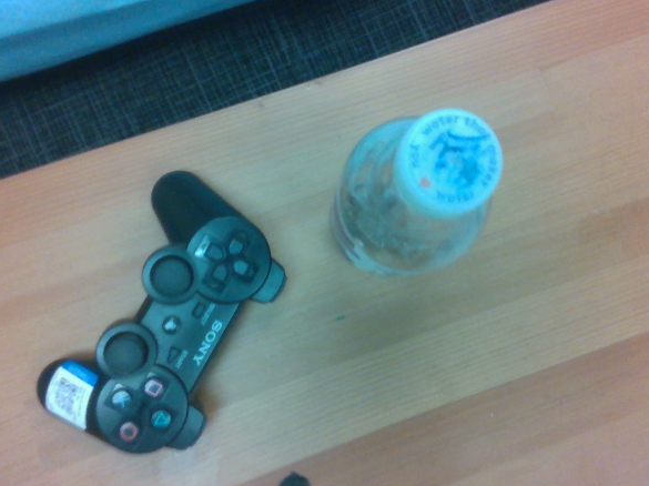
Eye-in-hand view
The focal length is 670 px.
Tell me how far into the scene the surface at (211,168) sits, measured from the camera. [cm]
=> 41.8 cm.
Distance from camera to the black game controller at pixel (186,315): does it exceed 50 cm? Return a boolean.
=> False
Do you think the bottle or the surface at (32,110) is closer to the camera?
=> The bottle.
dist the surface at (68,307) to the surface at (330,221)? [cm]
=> 16.5 cm.
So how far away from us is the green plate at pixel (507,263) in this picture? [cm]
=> Not in the image.
